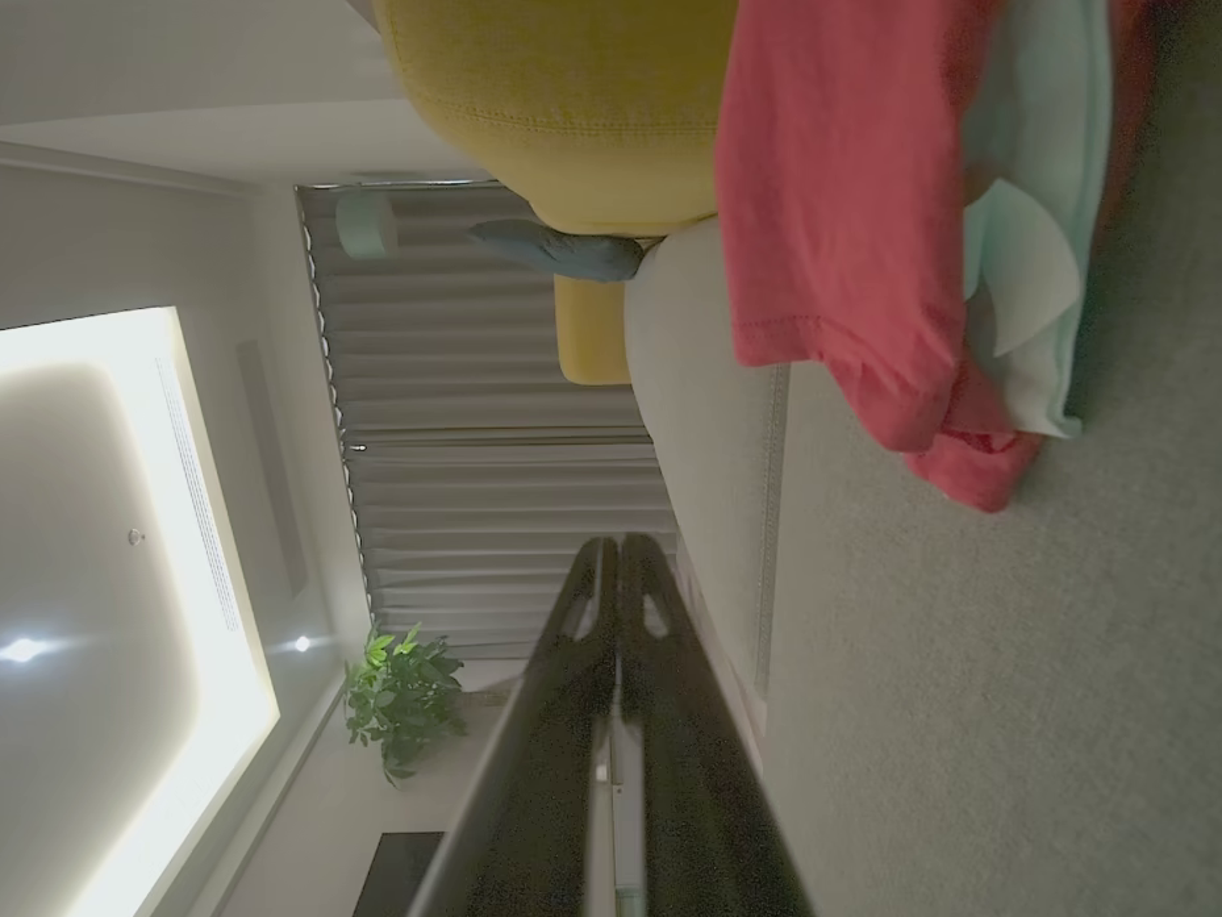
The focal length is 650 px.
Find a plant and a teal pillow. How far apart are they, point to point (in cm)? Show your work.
Plant: at (399, 684), depth ~ 356.9 cm
Teal pillow: at (580, 257), depth ~ 181.5 cm
Difference across the image ~ 201.4 cm
Depth difference = 356.9 - 181.5 = 175.4 cm
Distance = sqrt(difference across the image**2 + depth difference**2) = sqrt(201.4**2 + 175.4**2) = 267.1 cm
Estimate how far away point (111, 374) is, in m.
2.373
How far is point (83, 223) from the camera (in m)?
2.330
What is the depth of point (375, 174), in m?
3.154
